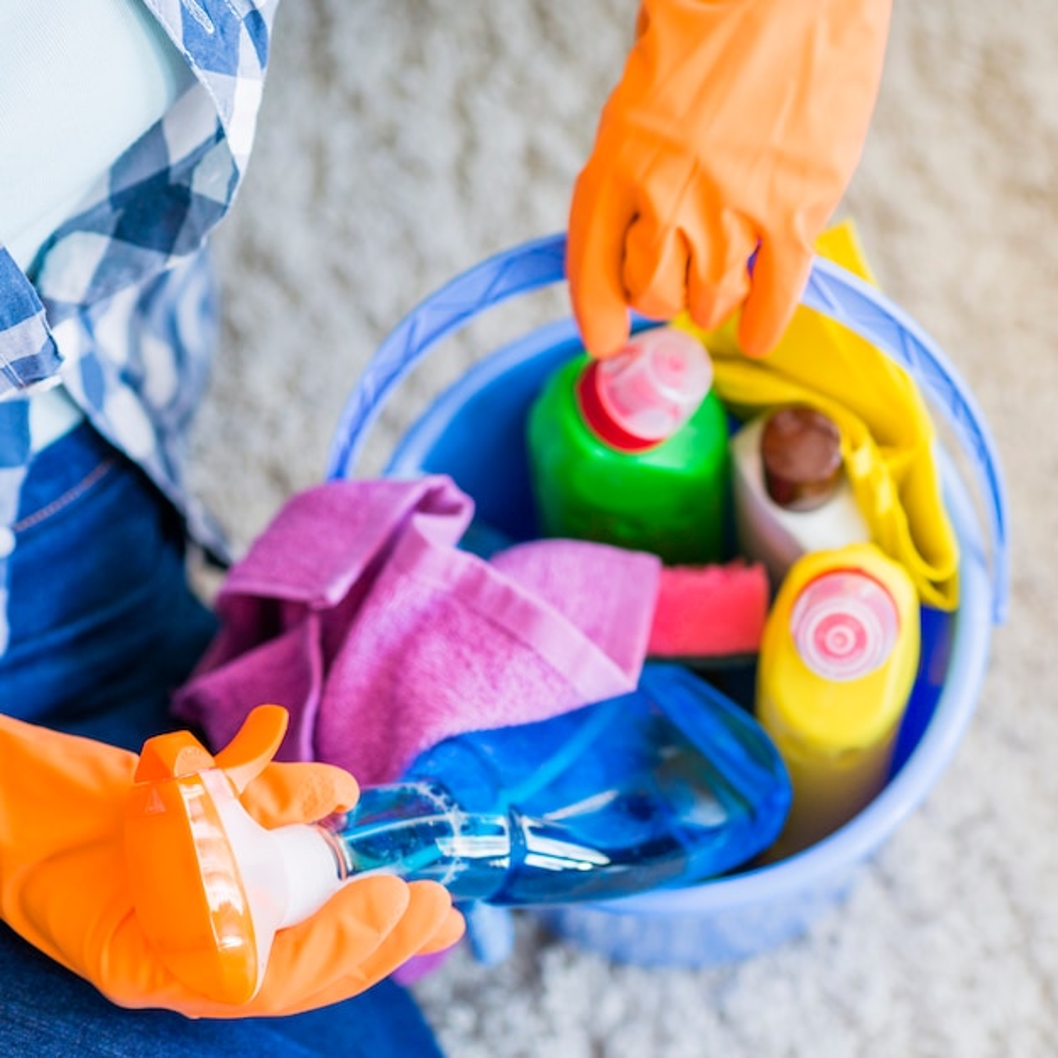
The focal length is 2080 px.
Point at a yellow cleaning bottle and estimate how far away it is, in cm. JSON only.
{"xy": [835, 683], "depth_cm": 86.6}
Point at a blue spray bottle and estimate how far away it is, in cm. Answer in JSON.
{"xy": [485, 817], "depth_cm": 80.9}
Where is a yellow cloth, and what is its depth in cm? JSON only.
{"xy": [861, 421], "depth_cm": 94.8}
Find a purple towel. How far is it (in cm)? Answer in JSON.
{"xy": [414, 626], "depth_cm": 87.4}
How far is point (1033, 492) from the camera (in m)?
1.123
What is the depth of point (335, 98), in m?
1.252
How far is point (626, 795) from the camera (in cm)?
87.6
